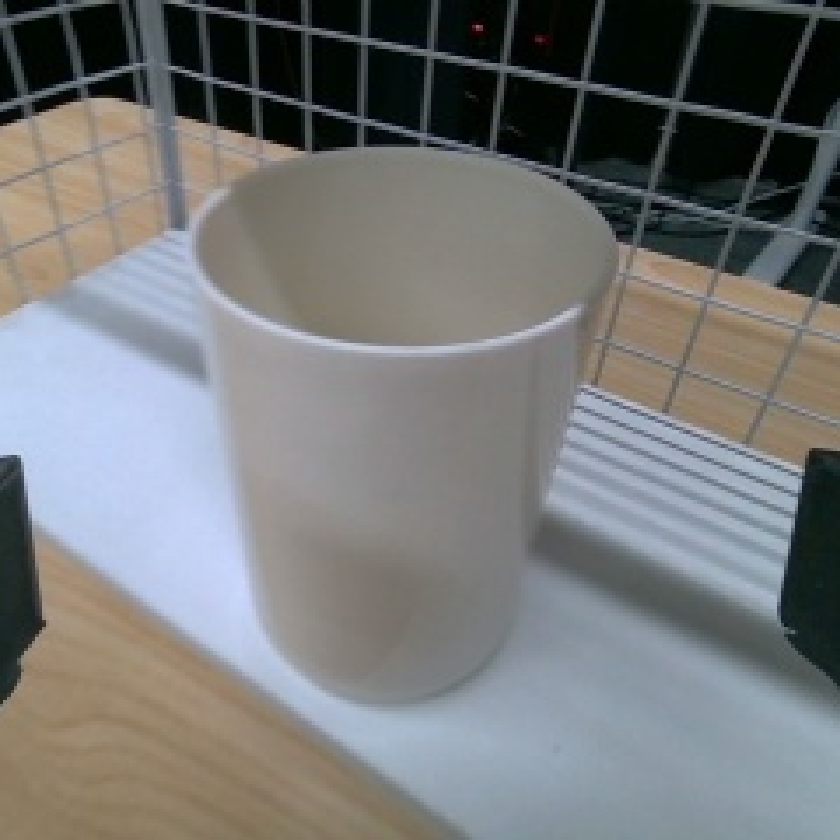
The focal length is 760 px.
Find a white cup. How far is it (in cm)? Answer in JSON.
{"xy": [393, 411], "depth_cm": 11.0}
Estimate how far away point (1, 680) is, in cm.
7.8
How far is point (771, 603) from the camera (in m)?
0.19
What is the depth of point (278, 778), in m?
0.18
